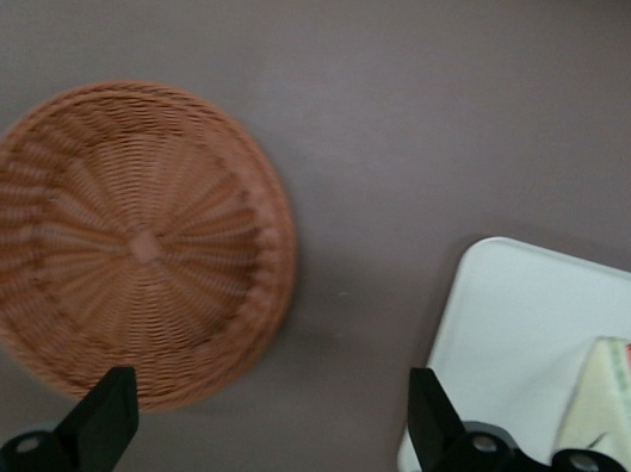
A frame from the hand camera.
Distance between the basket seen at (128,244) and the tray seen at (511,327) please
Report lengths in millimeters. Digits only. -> 382
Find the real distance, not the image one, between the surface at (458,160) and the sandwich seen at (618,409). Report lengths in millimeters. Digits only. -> 271
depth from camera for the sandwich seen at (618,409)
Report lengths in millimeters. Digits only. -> 427
